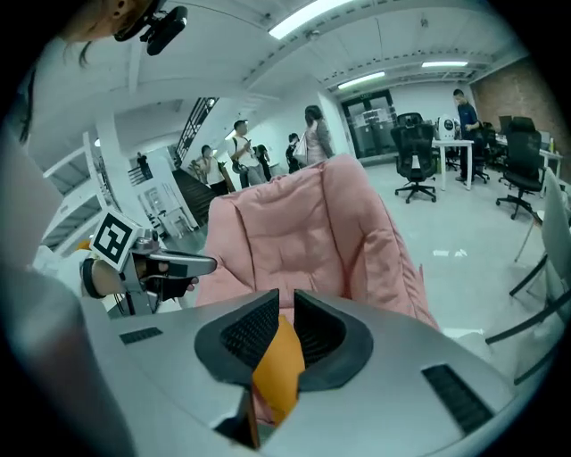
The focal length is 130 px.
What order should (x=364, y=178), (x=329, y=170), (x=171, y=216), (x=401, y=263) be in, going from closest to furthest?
(x=401, y=263) → (x=364, y=178) → (x=329, y=170) → (x=171, y=216)

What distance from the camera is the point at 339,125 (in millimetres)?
3119

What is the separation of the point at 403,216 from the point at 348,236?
155.3 centimetres

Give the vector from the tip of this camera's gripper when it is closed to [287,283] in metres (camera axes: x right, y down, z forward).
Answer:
(0.017, 0.163, 0.381)

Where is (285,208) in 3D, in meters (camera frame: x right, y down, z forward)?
(0.004, -0.067, 0.497)

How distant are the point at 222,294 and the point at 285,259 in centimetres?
25.9

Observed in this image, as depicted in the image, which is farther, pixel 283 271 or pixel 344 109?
pixel 344 109

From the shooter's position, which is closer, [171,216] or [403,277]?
[403,277]

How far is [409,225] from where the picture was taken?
1174 mm

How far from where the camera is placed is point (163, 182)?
276.9 centimetres

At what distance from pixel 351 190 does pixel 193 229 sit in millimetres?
4038

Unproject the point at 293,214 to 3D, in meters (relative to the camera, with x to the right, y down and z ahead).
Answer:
(0.030, -0.044, 0.496)

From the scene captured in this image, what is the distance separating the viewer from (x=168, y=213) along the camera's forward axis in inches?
117.86

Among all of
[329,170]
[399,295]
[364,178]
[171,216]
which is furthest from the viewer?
[171,216]

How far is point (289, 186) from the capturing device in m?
0.488

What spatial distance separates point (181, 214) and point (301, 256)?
394.1 centimetres

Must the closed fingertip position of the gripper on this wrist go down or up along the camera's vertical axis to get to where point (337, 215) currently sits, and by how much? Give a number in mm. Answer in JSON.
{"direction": "up", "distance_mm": 89}

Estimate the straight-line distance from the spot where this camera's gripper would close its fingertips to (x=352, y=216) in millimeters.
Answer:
345

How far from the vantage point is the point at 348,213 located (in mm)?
384

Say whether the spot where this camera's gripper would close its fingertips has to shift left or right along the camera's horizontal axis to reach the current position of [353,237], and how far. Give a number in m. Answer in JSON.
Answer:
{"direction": "right", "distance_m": 0.214}

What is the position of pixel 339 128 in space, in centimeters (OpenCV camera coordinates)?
(151.2, -270.7, 310.5)

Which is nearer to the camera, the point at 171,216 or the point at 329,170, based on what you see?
the point at 329,170

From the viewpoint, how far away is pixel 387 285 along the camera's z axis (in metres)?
0.236

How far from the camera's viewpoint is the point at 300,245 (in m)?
0.502

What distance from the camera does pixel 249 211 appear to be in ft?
1.736

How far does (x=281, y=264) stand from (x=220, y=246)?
243mm

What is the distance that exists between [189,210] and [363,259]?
4.054m
